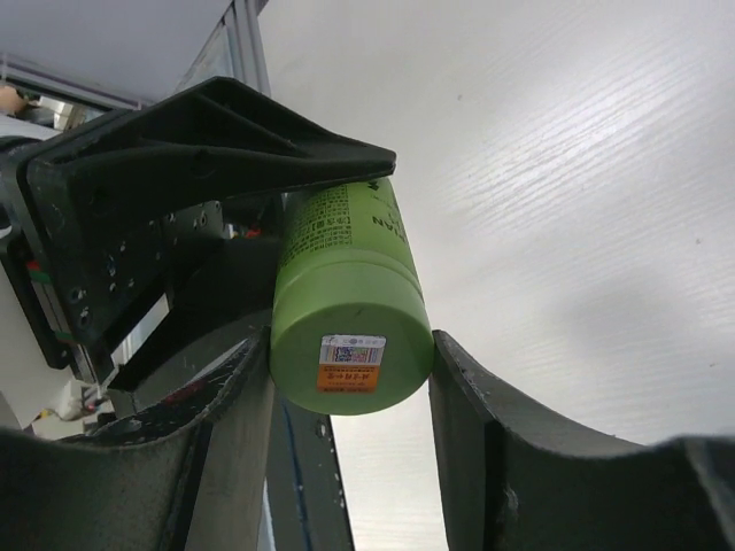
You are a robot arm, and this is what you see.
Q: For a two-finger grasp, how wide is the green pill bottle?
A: Best guess: 4.4 centimetres.
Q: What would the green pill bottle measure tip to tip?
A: About 7.9 centimetres, I think.
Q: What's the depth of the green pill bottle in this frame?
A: Roughly 12.2 centimetres.
